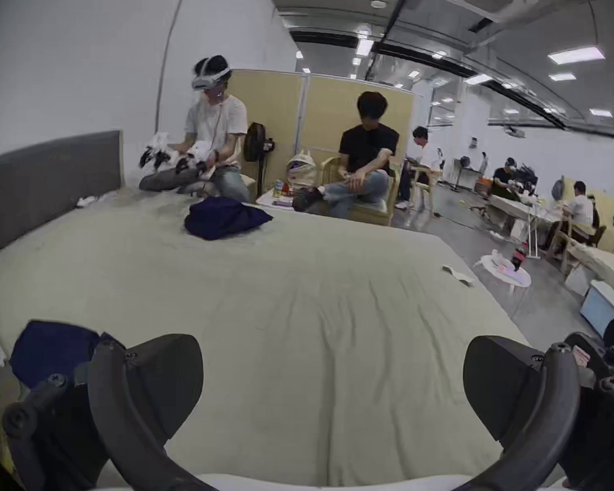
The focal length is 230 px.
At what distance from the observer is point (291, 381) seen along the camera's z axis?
1.260 ft

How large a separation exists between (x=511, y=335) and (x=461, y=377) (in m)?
0.287

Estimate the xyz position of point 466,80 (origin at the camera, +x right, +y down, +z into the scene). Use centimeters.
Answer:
(458.3, -480.8, 452.5)

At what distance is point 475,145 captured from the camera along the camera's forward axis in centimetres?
589.1

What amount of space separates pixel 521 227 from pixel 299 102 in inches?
139.68

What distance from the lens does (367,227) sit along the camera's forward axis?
43.75 inches

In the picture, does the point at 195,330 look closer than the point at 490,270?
Yes

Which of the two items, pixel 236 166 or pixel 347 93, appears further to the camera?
pixel 347 93

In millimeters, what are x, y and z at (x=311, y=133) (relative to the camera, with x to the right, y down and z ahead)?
(28, -999, 1923)

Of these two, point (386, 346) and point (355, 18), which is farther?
point (355, 18)

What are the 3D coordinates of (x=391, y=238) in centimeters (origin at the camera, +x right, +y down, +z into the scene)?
(38.9, -2.7, 103.2)

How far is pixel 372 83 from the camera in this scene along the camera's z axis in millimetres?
1634

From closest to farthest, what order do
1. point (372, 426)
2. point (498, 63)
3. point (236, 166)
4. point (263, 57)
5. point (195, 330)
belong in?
1. point (372, 426)
2. point (195, 330)
3. point (236, 166)
4. point (263, 57)
5. point (498, 63)

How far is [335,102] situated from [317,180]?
28.33 inches

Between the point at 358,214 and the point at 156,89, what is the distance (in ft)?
5.959

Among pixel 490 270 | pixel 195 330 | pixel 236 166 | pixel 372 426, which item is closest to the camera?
pixel 372 426

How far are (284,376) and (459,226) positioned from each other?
11.218ft

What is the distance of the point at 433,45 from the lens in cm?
445.1

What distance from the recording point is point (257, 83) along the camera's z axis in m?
1.738

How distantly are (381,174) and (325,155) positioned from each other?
0.853 metres

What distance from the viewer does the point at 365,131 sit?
156.1 cm

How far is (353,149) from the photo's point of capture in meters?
1.642

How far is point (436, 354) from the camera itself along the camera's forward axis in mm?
450
